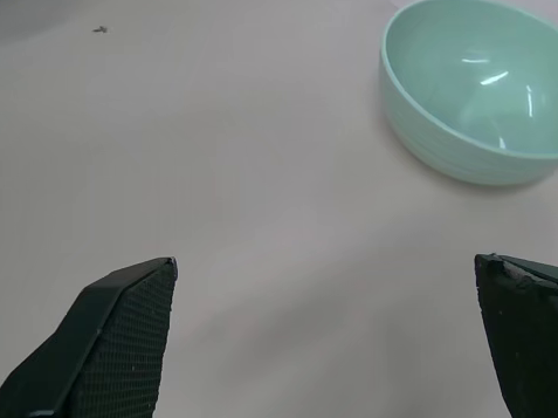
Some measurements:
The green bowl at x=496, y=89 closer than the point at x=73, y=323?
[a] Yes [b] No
b

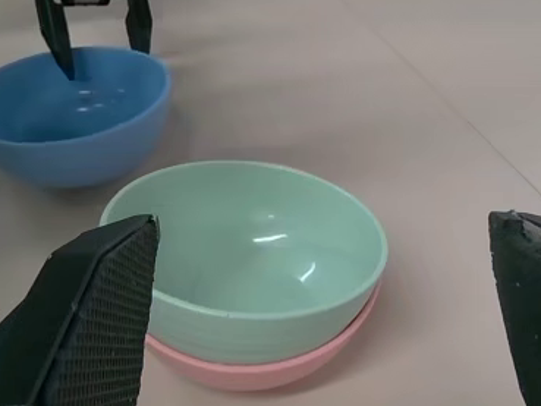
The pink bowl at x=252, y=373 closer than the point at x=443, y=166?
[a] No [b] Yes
b

